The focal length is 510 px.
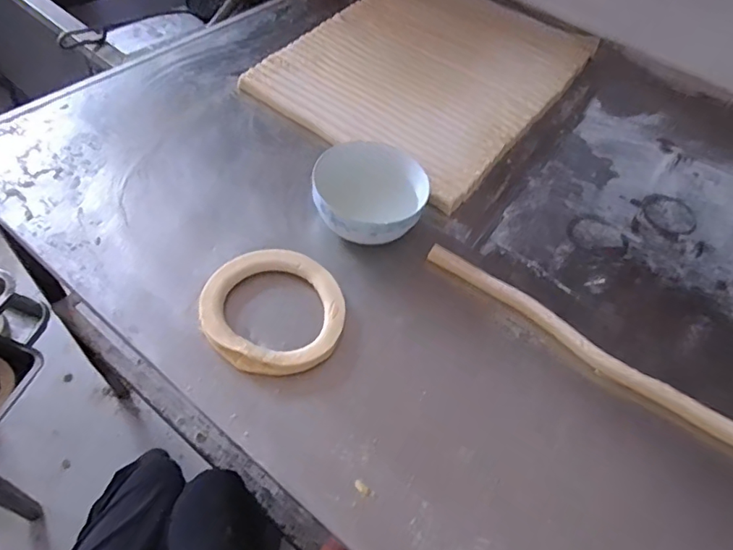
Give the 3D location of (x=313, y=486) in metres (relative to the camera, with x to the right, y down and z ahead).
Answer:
(-0.050, 0.198, 0.474)

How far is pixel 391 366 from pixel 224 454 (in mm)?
412

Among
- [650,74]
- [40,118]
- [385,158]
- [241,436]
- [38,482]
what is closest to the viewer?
[241,436]

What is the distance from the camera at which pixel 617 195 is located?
79.8 centimetres

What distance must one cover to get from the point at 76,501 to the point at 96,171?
911mm

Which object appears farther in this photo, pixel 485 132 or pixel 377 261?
pixel 485 132

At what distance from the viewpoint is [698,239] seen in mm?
755

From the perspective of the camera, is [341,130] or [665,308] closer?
[665,308]

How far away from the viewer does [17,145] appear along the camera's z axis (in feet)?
2.33

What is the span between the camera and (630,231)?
0.74 meters

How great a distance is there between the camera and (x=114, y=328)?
550 mm

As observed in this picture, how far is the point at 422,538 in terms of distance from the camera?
0.46 meters

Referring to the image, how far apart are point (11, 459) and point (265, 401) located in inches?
41.22

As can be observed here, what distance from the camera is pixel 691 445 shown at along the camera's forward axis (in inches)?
21.57

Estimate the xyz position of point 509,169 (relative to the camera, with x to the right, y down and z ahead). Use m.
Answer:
(0.224, -0.165, 0.800)

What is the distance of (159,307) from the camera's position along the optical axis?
1.888 feet

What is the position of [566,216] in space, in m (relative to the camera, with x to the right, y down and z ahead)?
(0.293, -0.086, 0.750)

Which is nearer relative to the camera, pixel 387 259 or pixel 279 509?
pixel 387 259

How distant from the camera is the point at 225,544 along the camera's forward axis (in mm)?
647

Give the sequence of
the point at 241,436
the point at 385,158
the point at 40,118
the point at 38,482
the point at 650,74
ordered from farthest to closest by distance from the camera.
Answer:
the point at 38,482 → the point at 650,74 → the point at 40,118 → the point at 385,158 → the point at 241,436

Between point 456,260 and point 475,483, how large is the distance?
272mm

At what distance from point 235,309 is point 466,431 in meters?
0.28

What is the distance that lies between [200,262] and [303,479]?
298 mm
